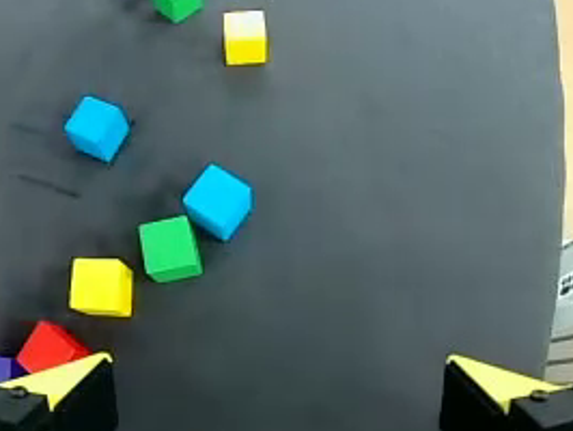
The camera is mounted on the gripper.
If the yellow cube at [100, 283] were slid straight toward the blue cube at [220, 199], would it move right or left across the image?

Right.

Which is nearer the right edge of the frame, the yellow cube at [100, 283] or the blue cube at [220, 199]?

The blue cube.

